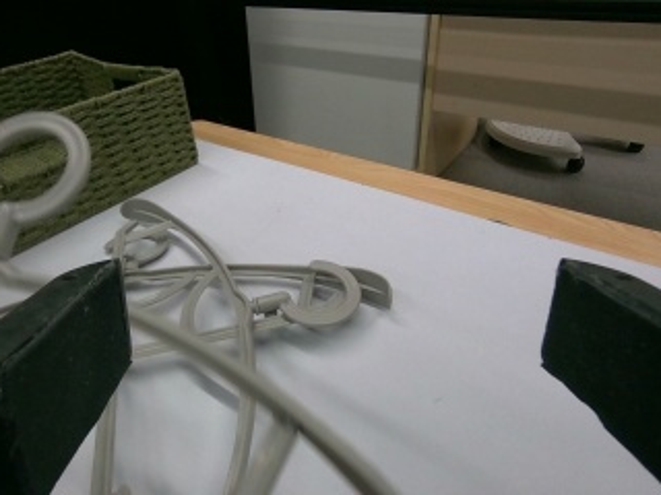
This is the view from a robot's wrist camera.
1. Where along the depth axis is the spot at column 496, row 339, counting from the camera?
About 33.1 centimeters.
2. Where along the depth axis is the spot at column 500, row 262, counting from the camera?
About 40.2 centimeters.
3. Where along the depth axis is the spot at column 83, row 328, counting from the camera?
About 7.3 centimeters.
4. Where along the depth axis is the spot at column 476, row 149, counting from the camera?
About 202.1 centimeters.
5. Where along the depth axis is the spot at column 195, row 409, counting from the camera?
About 28.4 centimeters.
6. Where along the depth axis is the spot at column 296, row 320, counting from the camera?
About 31.9 centimeters.
